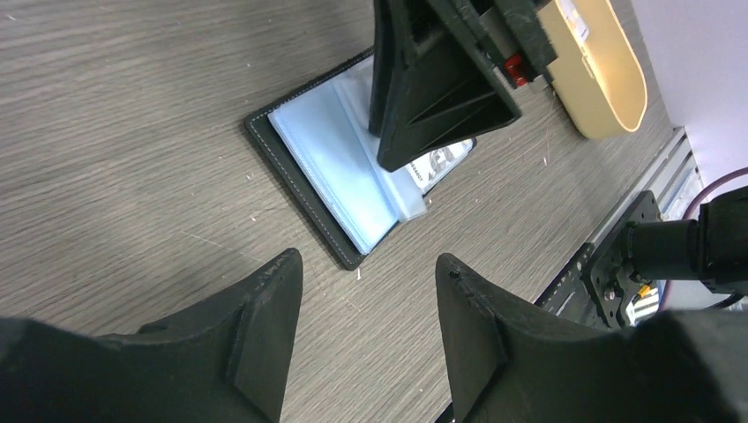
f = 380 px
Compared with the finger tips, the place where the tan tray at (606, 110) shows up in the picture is higher.
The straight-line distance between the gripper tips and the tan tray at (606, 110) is 33.2 cm.
